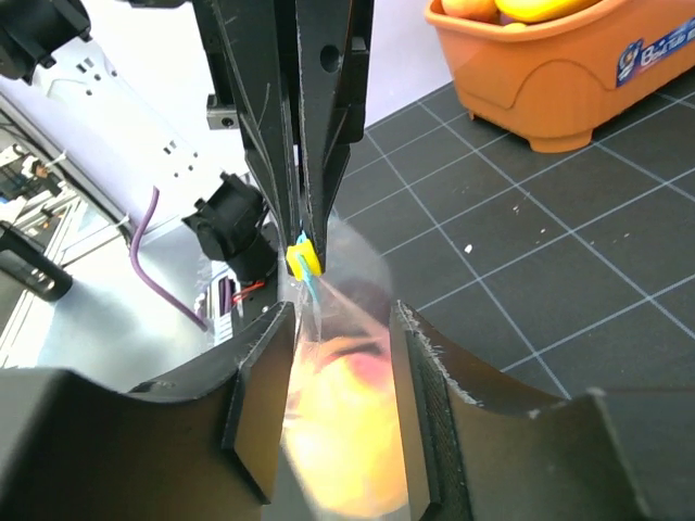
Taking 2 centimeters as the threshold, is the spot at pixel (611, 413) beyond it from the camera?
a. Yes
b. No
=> a
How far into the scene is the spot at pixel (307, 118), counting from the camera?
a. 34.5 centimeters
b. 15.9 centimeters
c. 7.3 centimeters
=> b
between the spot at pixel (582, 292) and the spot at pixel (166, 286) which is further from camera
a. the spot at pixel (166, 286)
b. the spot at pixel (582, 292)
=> a
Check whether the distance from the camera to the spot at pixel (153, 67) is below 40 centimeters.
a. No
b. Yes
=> a
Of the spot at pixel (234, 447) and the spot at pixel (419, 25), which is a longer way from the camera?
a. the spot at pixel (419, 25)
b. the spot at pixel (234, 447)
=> a
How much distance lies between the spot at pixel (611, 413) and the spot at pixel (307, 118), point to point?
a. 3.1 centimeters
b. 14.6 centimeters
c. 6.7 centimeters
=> b
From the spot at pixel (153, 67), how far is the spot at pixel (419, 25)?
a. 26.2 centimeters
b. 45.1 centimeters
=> b
